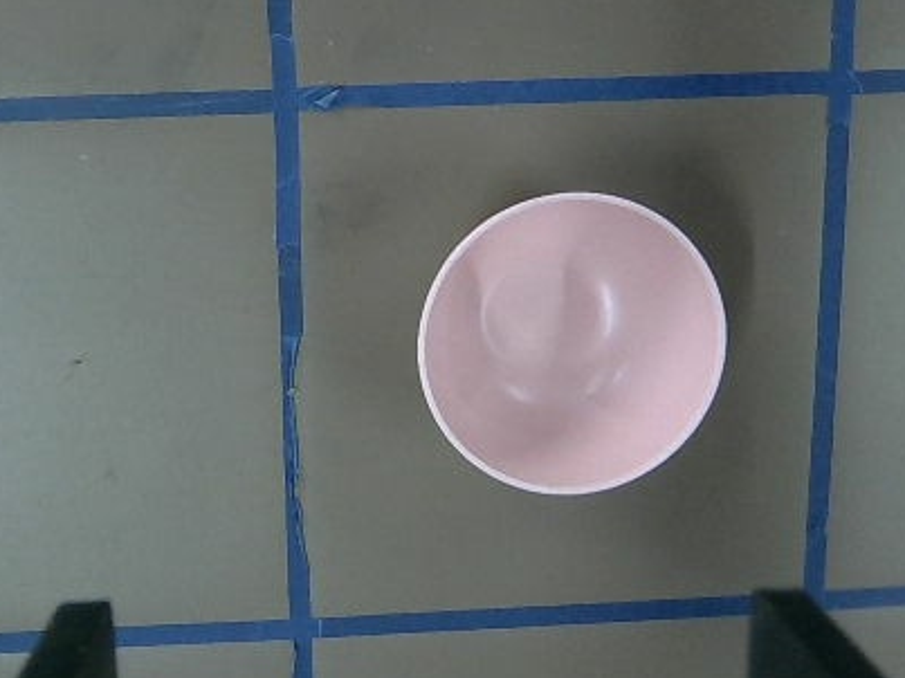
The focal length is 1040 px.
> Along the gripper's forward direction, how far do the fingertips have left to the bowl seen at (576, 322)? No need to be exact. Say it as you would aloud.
Twenty-nine centimetres
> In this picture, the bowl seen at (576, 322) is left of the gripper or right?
Right
